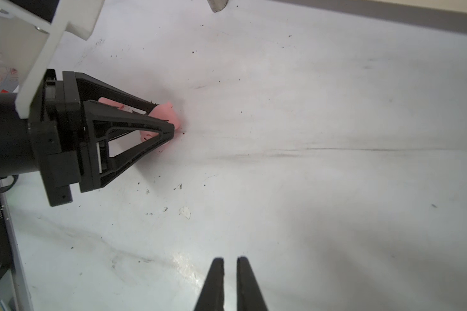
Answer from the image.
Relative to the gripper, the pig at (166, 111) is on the left.
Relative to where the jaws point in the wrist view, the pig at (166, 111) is 18 mm up.
